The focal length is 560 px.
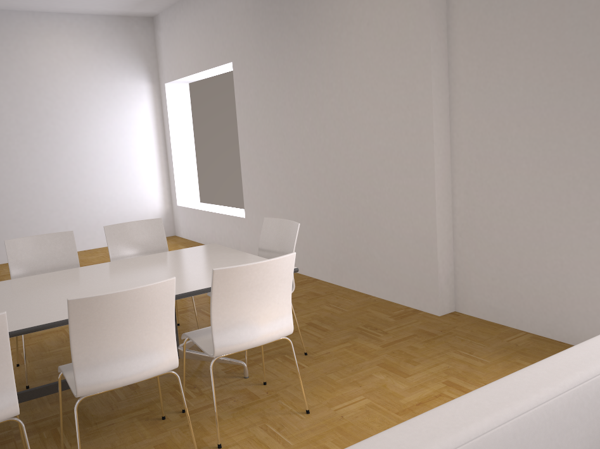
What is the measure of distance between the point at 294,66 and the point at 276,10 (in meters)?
0.66

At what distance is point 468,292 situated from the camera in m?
4.50

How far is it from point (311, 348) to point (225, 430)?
1.17 m

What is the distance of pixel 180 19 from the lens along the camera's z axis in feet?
25.9

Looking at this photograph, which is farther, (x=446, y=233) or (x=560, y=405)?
(x=446, y=233)

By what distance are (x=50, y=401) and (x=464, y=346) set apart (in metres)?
2.73

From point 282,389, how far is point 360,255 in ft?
6.90

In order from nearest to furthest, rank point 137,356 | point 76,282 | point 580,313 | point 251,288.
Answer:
1. point 137,356
2. point 251,288
3. point 76,282
4. point 580,313

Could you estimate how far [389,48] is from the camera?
15.0 feet

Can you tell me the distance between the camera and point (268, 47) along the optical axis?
609 centimetres

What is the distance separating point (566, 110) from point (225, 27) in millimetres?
4467

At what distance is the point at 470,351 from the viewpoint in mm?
3822

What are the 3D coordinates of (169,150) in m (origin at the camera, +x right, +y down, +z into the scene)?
(-2.10, -1.19, 8.99)

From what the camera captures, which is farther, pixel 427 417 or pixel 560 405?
pixel 560 405

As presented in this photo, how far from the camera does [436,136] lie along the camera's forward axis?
4.34 meters

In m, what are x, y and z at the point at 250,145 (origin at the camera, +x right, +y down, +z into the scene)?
(-0.59, -0.96, 6.73)

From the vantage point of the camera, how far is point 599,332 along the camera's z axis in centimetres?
364

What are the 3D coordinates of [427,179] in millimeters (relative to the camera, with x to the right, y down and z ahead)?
(1006, -357, 4432)

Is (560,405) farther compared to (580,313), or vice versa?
(580,313)

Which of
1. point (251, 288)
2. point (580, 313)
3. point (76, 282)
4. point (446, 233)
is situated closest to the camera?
point (251, 288)

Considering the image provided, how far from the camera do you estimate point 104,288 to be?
3.27 metres

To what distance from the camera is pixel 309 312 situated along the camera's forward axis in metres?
4.86

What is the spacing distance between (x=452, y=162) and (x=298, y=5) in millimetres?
2334
